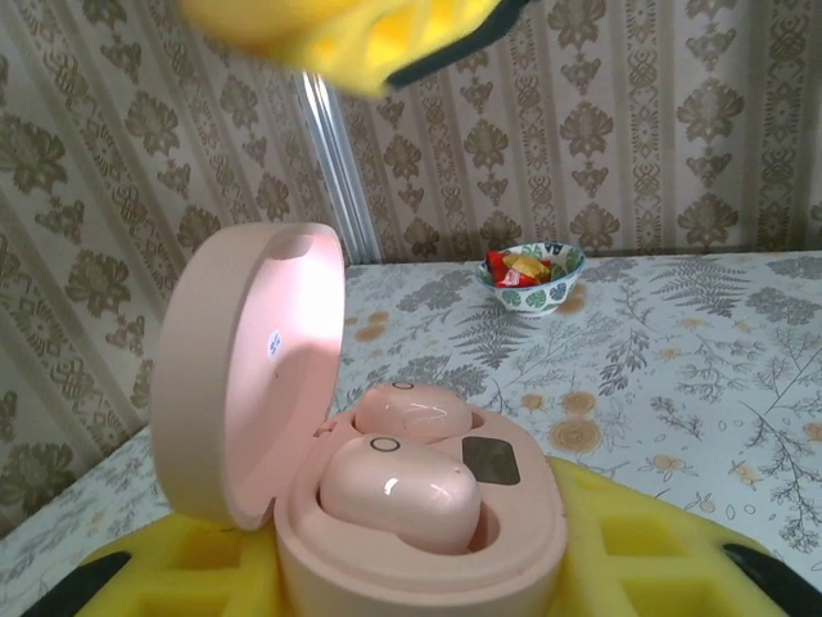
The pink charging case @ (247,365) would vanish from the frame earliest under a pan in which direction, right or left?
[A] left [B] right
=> B
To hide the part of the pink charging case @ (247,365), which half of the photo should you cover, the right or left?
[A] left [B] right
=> A
